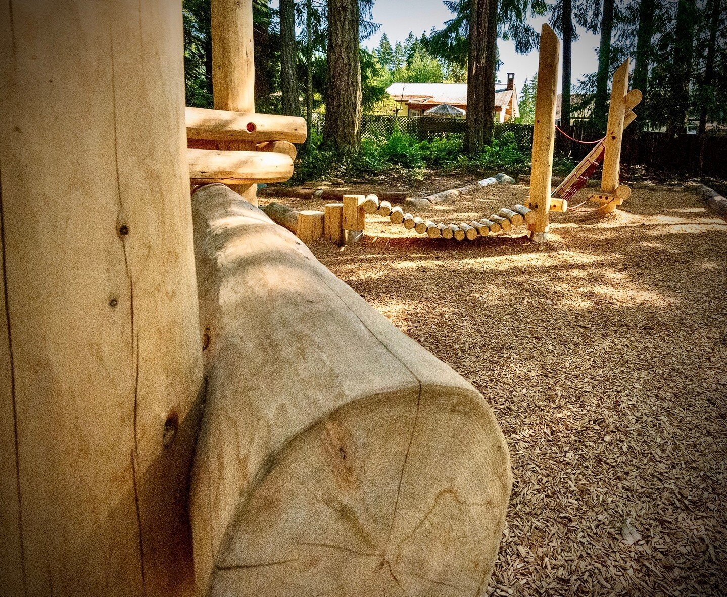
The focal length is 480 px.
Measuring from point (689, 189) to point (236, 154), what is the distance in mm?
11348

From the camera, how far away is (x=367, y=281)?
4738mm

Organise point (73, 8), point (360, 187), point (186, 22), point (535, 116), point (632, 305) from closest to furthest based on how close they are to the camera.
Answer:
point (73, 8)
point (632, 305)
point (535, 116)
point (360, 187)
point (186, 22)

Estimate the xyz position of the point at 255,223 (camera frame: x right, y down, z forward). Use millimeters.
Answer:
(-532, -369, 2371)

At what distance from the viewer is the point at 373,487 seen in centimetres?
94

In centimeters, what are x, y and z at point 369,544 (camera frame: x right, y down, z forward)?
(1, 49, 95)

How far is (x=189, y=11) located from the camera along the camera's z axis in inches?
475

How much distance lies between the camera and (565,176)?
12.2m

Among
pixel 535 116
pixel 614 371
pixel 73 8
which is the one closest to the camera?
pixel 73 8

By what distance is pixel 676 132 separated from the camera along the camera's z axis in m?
13.4

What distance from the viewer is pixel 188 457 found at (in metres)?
1.16

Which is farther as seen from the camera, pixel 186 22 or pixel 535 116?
pixel 186 22

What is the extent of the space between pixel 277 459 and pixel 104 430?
0.40m

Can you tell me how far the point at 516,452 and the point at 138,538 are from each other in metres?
1.75

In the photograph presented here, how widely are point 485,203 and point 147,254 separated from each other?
8.75m

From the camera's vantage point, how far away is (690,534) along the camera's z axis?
184cm

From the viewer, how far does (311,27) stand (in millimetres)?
16312

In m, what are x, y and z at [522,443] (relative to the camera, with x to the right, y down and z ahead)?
(0.78, 0.71, 2.37)

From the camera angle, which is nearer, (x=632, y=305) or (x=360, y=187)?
(x=632, y=305)

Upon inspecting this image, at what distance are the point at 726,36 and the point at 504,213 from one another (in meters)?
10.9

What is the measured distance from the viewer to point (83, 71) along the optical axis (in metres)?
0.85

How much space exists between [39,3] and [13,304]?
0.51 meters
